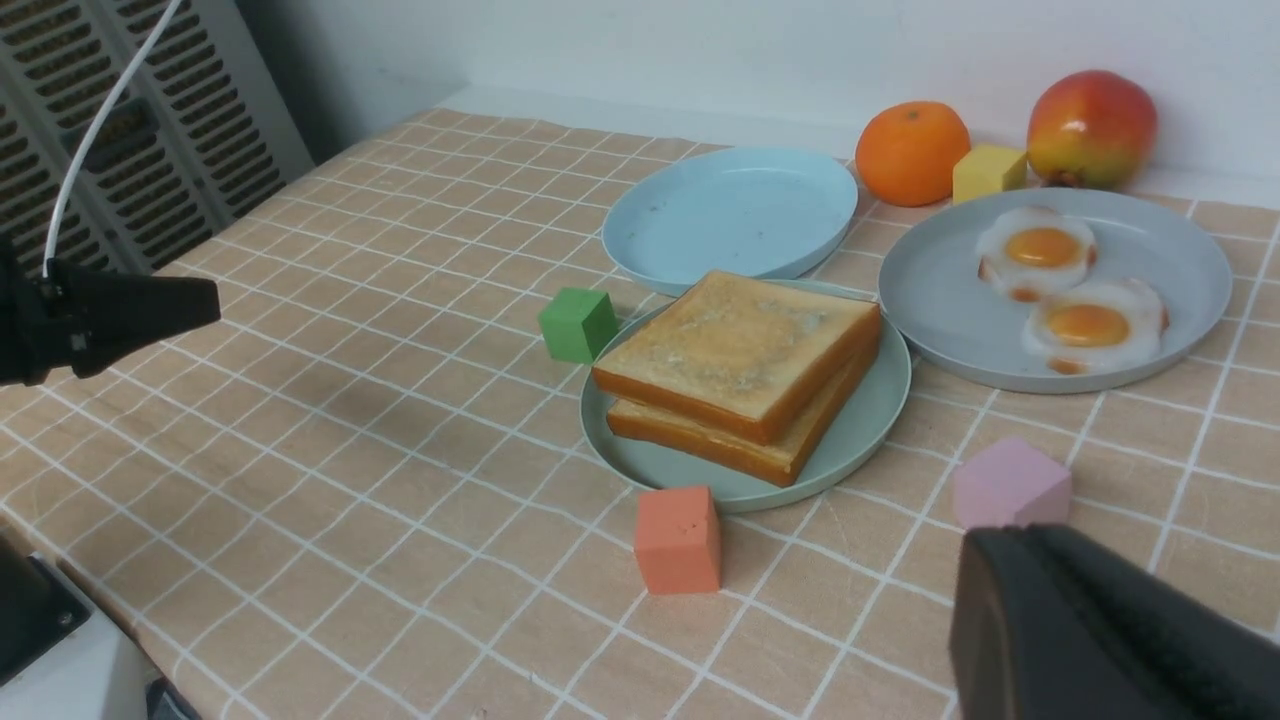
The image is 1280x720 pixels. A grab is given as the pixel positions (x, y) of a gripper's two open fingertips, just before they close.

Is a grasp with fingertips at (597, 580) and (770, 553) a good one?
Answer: Yes

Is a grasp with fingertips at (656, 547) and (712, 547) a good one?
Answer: No

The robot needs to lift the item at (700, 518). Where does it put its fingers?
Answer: [[625, 557], [742, 547]]

